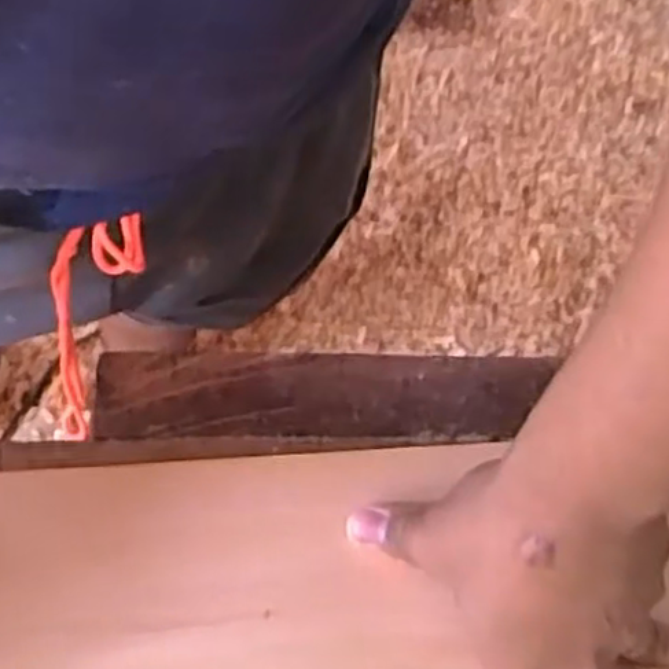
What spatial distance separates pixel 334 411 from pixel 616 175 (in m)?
1.057

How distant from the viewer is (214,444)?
1.540 feet

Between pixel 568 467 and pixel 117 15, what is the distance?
0.679 ft

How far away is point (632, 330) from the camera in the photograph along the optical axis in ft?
0.986

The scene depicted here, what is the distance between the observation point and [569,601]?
0.365 meters

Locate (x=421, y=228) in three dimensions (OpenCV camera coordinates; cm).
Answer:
(12.1, -15.2, 137.9)

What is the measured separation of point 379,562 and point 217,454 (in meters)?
0.098

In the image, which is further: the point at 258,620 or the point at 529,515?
the point at 258,620

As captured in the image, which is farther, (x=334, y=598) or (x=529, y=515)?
(x=334, y=598)

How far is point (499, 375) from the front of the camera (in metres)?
0.517

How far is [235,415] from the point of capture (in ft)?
1.566

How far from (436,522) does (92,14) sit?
24.4 cm

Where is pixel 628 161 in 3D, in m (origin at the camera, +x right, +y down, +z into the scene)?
(0.434, -0.258, 1.465)

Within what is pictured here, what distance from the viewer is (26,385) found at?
4.020 feet

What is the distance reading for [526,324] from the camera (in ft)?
4.153

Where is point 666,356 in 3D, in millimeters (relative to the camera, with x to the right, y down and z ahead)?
(99, 7, 295)

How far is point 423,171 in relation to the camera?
1.409 meters

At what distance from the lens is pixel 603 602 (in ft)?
1.206

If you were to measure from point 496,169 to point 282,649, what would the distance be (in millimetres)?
1122

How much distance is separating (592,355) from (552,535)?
0.072 m
